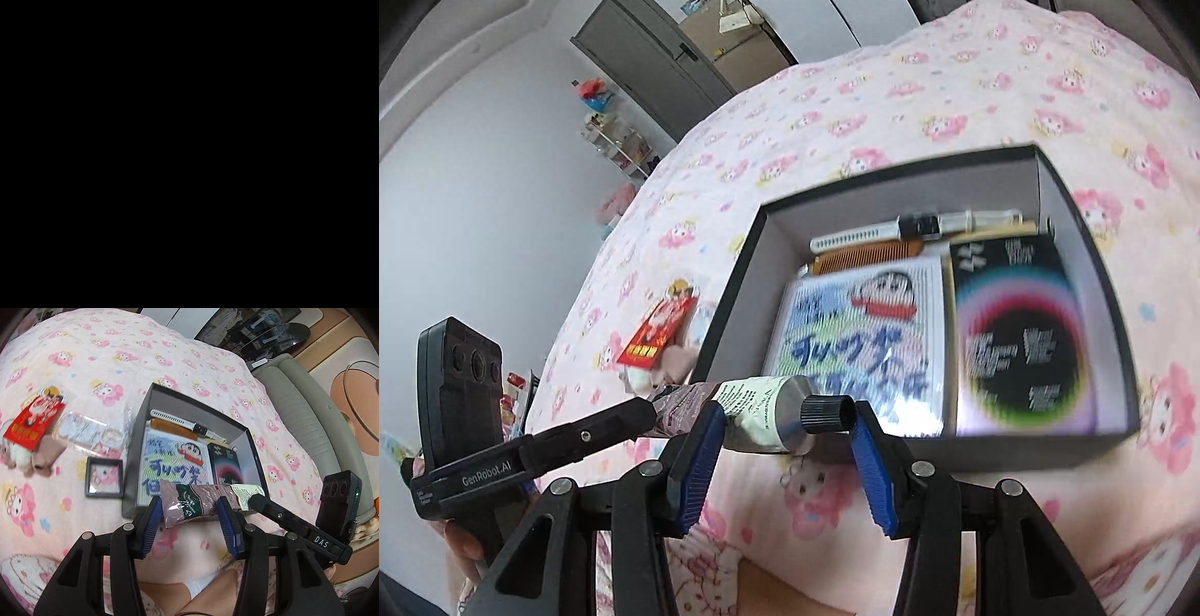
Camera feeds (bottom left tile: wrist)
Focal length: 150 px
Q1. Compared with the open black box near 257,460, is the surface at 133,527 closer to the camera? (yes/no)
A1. Yes

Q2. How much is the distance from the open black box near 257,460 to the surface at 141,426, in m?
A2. About 0.297 meters.

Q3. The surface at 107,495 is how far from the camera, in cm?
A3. Around 22.1 centimeters.

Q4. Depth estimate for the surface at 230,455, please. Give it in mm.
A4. It's 397 millimeters away.

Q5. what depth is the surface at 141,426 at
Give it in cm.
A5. I'd say 22.0 centimeters.

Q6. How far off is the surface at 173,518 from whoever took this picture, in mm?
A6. 110 millimeters, roughly.

